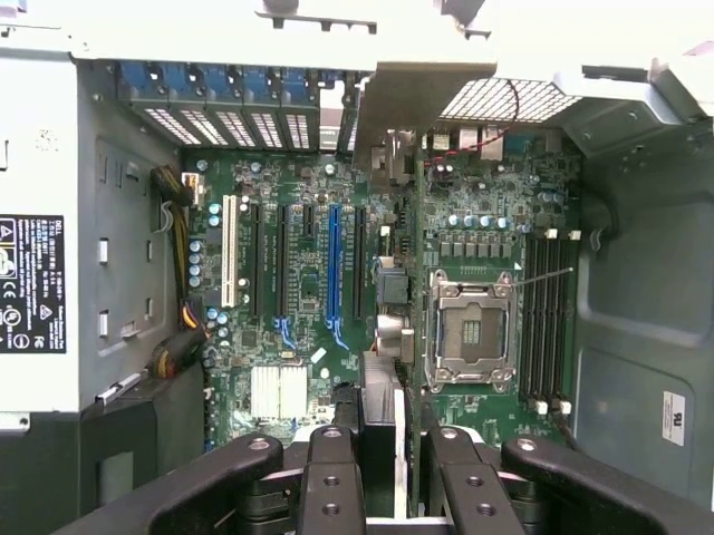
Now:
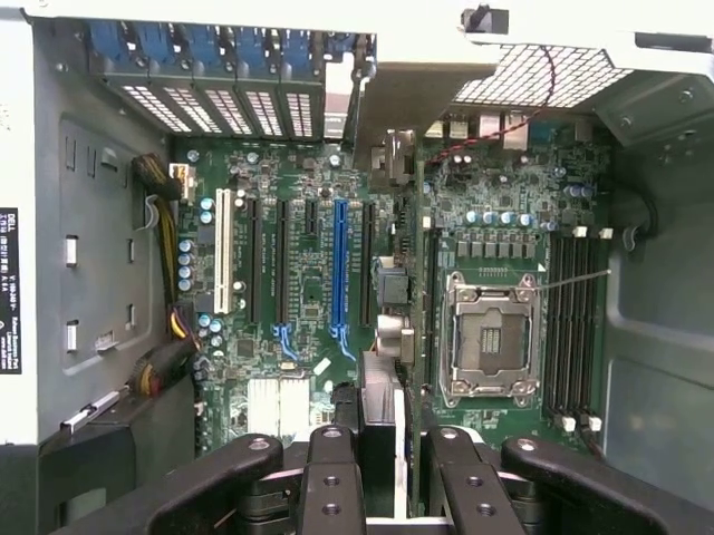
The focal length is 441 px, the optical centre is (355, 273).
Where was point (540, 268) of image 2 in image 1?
[516, 266]
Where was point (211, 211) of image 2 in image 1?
[218, 215]
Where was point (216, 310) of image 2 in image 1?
[223, 304]
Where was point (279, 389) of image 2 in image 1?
[279, 376]
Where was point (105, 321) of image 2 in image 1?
[129, 312]
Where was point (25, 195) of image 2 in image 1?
[69, 205]
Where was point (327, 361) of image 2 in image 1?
[323, 351]
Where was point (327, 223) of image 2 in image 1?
[323, 226]
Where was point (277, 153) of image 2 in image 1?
[277, 163]
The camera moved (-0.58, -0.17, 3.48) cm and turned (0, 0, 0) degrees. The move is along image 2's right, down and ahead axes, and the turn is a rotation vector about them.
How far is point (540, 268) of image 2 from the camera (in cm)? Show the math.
Match in image 1: (516, 266)
Lens distortion: small
Without the rotation = (516, 266) rotated by (0, 0, 0) degrees = (516, 266)
Parallax in x = 516 − 540 = -24 px
Pixels from centre = 516 − 355 = 161 px
Depth = (focal length × move right − pixels from centre × move ahead) ÷ parallax = (441 × (-0.58) − 161 × 3.48) ÷ (-24) = (-255.78 − 560.28) ÷ (-24) = -816.06 ÷ (-24) = 34.0 cm
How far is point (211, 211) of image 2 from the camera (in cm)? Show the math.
Match in image 1: (218, 215)
Lens distortion: small
Without the rotation = (218, 215) rotated by (0, 0, 0) degrees = (218, 215)
Parallax in x = 218 − 211 = 7 px, too small to triangulate
Depth ≈ 31.0 cm
